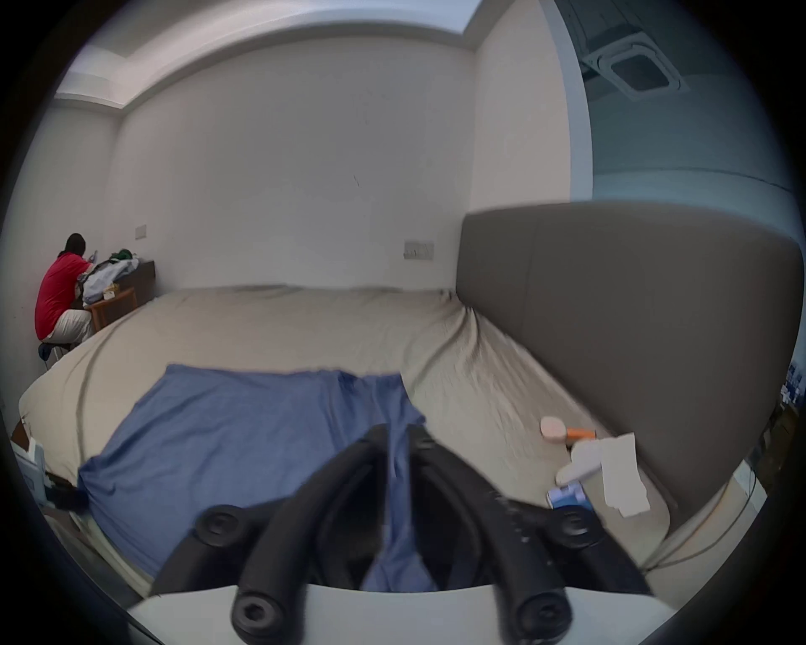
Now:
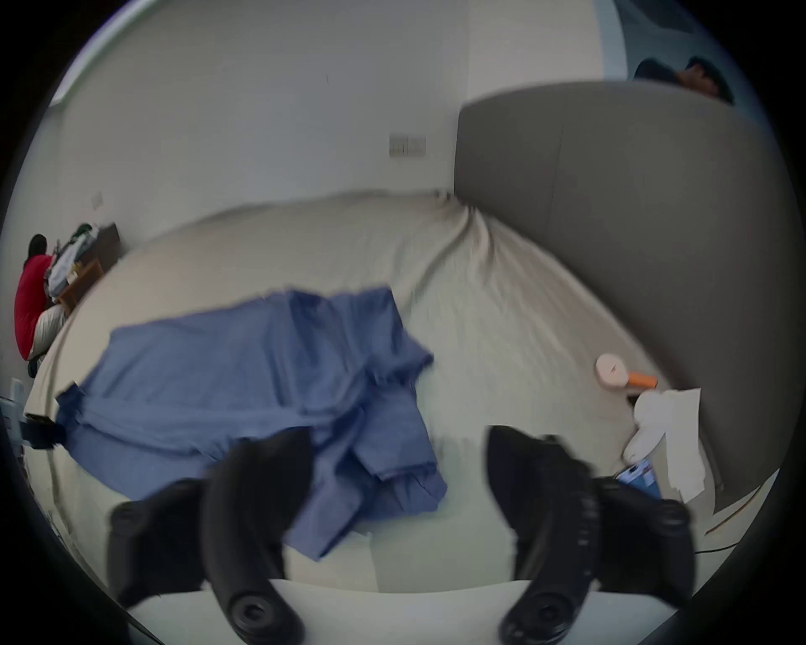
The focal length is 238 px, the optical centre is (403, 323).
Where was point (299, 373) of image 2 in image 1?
[344, 421]
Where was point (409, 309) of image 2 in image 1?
[413, 389]
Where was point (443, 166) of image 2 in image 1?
[447, 268]
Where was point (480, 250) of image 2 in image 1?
[469, 346]
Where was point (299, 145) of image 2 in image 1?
[330, 240]
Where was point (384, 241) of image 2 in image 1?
[397, 338]
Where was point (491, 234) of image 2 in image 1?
[479, 332]
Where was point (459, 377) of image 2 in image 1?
[441, 431]
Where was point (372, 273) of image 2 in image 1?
[388, 363]
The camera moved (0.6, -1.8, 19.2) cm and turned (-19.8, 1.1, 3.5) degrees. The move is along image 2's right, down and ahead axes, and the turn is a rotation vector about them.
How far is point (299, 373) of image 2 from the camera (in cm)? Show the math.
In image 1: (344, 421)
Lens distortion: too large to triangulate
Estimated depth ≈ 23.8 cm
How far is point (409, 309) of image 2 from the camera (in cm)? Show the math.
In image 1: (413, 389)
Lens distortion: small
Corrected for the turn = (413, 389) rotated by (19.8, -1.1, -3.5) degrees = (410, 305)
Disparity in y = 305 - 309 = -4 px, too small to triangulate
Estimated depth ≈ 35.1 cm
